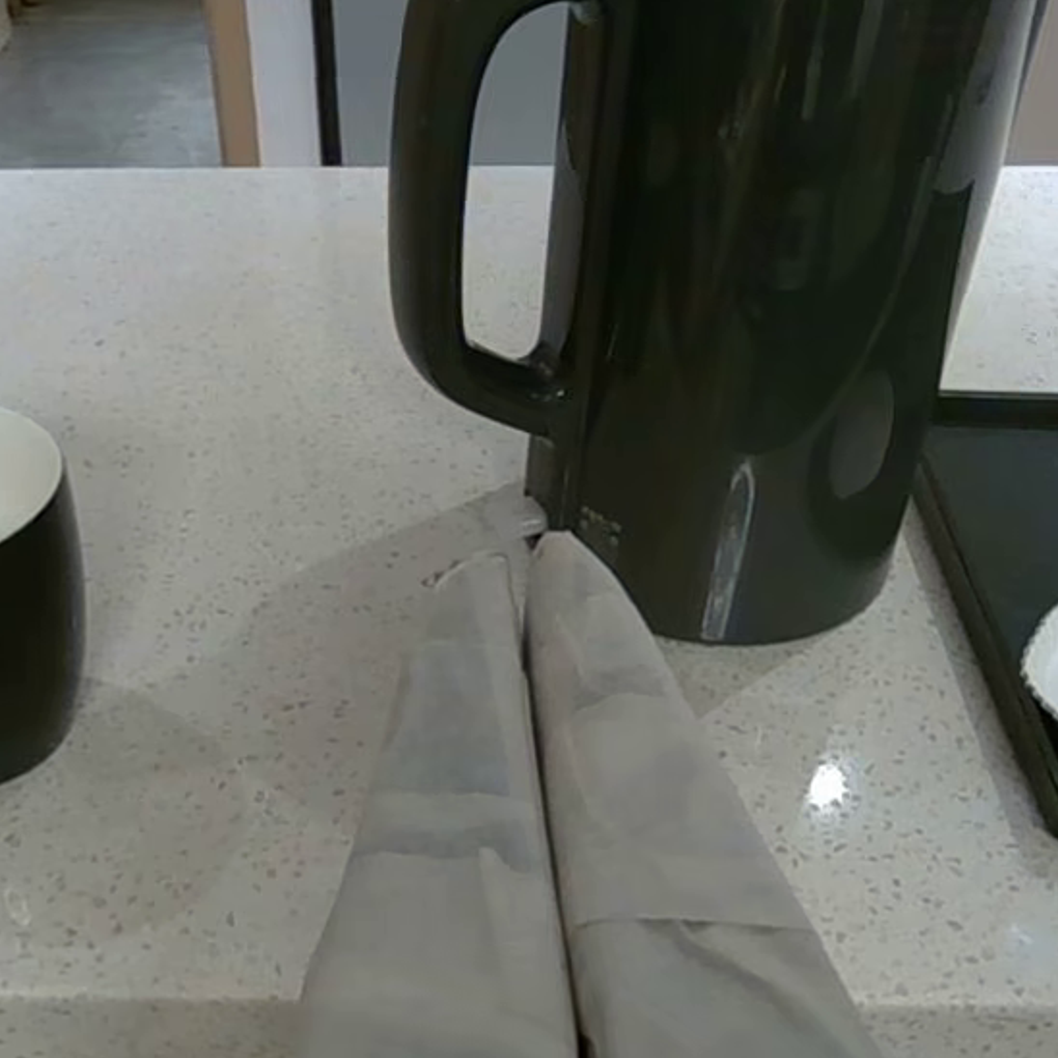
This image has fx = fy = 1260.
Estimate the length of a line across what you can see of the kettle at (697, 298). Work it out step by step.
Real size ≈ 16.8 cm
Endpoints: (392, 298), (958, 298)
Size in pixels = 958 - 392 = 566 px
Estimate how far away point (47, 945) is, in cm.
34.7
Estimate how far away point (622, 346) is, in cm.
37.9
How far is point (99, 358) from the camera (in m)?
0.578
